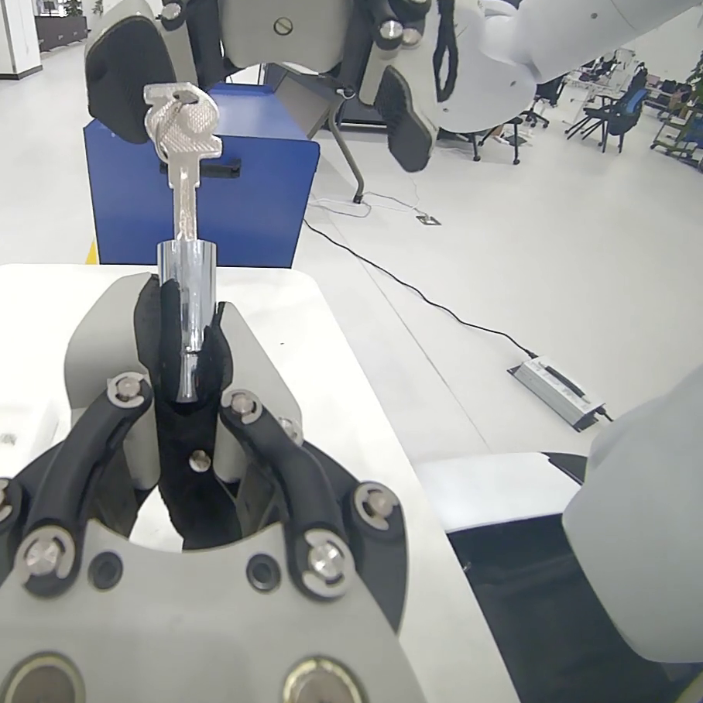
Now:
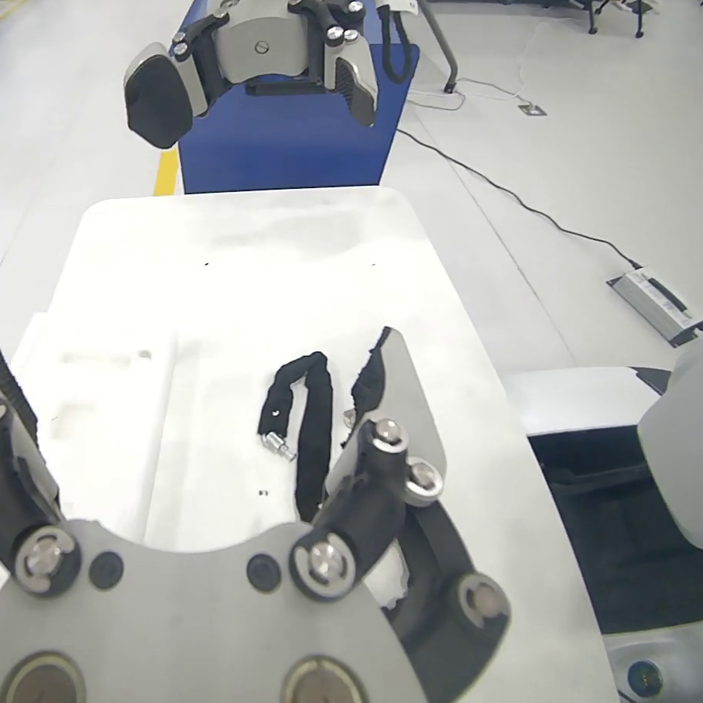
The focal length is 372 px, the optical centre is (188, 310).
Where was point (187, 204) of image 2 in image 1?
[98, 272]
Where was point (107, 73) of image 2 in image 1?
[51, 162]
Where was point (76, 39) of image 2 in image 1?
[27, 125]
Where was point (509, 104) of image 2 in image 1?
[409, 214]
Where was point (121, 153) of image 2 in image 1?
[50, 231]
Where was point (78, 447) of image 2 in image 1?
out of view
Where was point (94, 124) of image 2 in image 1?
[32, 200]
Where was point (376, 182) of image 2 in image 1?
[288, 265]
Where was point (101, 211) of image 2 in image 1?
[1, 275]
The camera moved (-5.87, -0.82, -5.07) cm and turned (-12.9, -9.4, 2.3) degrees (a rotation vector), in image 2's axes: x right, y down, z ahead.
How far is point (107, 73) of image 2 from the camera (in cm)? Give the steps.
Same point in image 1: (51, 162)
Lens distortion: small
With the camera's turn undone = (51, 162) rotated by (12.9, 9.4, -2.3) degrees = (97, 69)
Parallax in x = 97 − 107 = -10 px
Pixels from centre = 97 − 188 = -91 px
Depth = (focal length × move right − pixels from centre × move ahead) ÷ parallax = (372 × (-5.87) − (-91) × (-5.07)) ÷ (-10) = (-2183.64 − 461.37) ÷ (-10) = -2645.01 ÷ (-10) = 264.5 cm
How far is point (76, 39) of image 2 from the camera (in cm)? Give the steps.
Same point in image 1: (27, 125)
Lens distortion: too large to triangulate
Depth ≈ 323.8 cm
